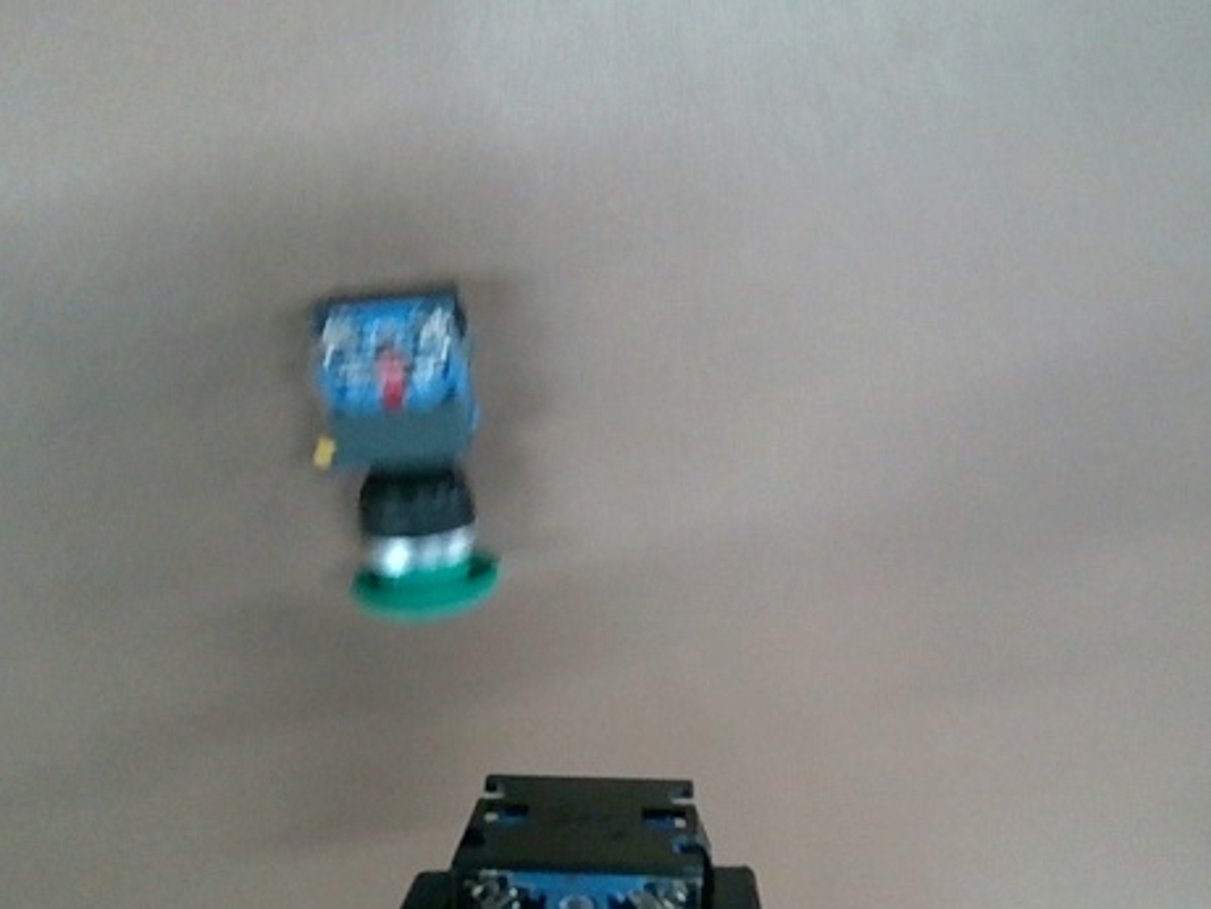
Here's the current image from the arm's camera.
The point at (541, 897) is 6in above the tabletop.
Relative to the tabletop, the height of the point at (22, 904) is 0in.
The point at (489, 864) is 6in above the tabletop.
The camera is 10in above the tabletop.
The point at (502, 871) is 6in above the tabletop.
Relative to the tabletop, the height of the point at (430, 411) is 1in.
